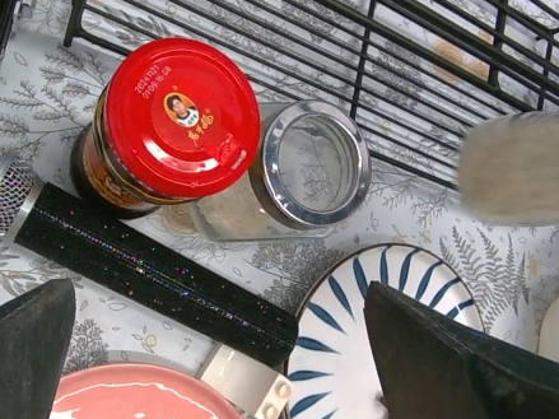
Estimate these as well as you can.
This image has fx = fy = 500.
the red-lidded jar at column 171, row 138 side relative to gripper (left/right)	Left.
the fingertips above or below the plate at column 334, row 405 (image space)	Above.
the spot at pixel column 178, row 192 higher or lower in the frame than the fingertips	Higher.
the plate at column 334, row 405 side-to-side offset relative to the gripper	8.3 centimetres to the right.
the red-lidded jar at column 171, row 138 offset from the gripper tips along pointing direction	7.3 centimetres.
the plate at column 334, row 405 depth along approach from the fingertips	5.7 centimetres.
